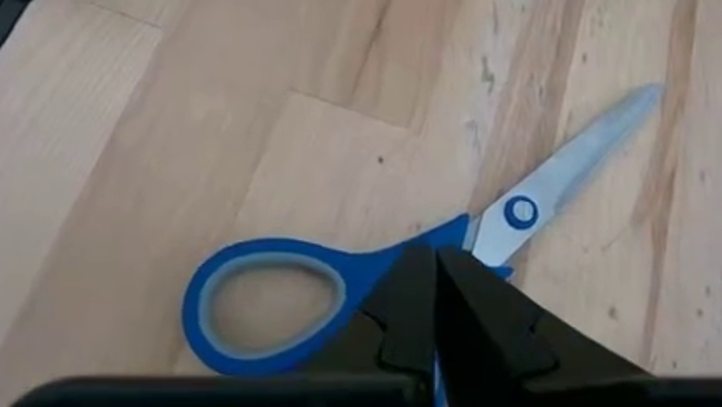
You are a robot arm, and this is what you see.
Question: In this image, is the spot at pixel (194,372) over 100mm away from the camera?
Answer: yes

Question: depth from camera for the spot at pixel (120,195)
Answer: 16.4cm

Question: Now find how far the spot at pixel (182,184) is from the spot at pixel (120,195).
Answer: 1.8cm

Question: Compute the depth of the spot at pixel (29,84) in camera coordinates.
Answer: 16.9cm

